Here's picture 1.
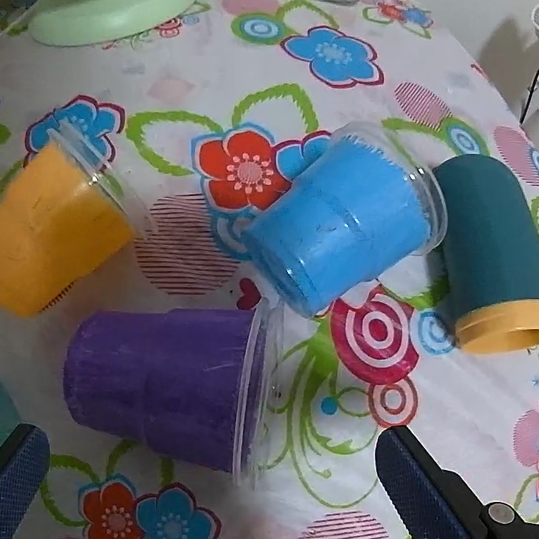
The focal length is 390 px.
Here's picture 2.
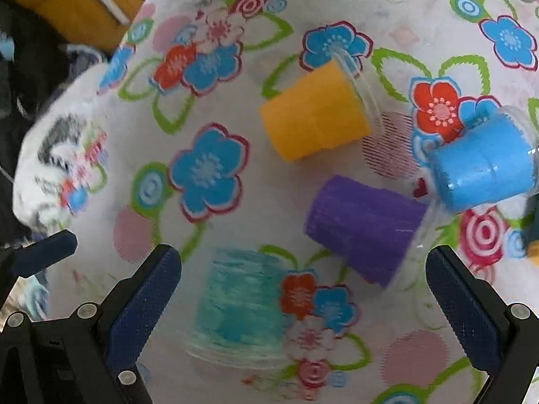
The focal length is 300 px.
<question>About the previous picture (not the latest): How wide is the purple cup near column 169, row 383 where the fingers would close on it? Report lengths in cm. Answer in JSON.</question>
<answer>{"estimate_cm": 5.4}</answer>
